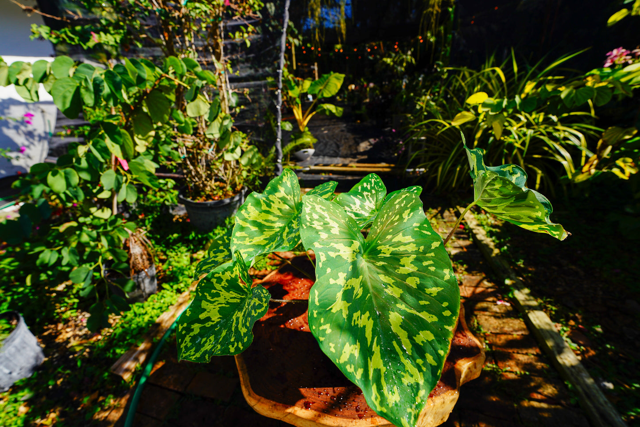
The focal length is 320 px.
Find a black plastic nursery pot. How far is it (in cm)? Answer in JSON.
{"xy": [212, 211], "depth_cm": 147.0}
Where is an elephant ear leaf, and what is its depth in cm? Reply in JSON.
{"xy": [221, 314], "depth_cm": 57.5}
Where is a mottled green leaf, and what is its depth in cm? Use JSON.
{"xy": [511, 195], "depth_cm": 51.2}
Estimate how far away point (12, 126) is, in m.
1.831
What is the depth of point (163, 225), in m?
1.569
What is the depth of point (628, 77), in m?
1.027
